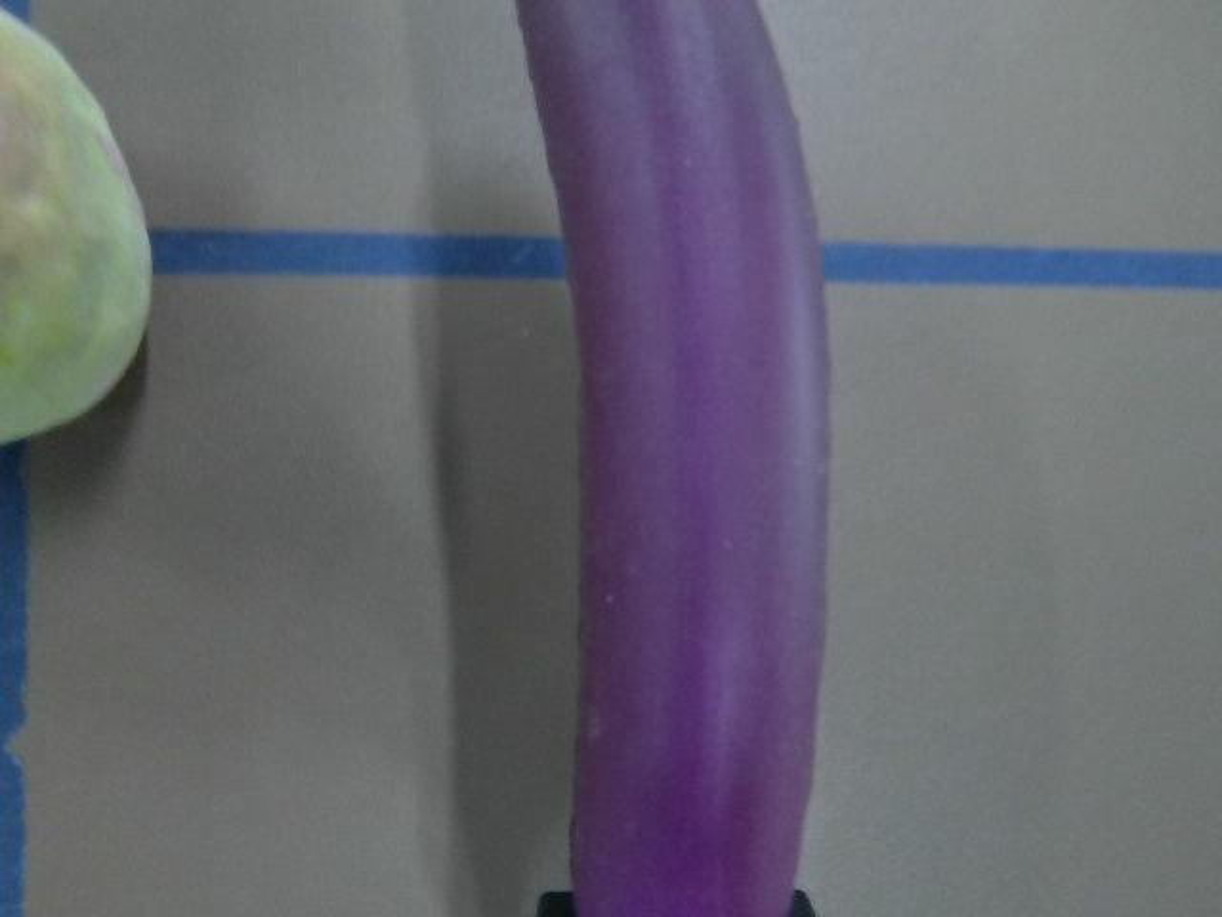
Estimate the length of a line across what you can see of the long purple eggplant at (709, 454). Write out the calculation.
Actual size ≈ 3.7 cm
Edge pixels: (583, 462), (827, 447)
Size in pixels = √((827 − 583)² + (462 − 447)²) = 244 px
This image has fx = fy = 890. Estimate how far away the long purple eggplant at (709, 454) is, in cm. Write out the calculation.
Depth = focal length × actual size / size in pixels = 890 × 3.7 / 244 = 13.5 cm
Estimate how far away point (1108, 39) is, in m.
0.227
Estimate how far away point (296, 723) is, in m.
0.188
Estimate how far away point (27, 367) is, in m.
0.146
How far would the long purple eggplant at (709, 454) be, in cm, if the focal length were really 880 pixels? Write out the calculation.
Depth = focal length × actual size / size in pixels = 880 × 3.7 / 244 = 13.3 cm
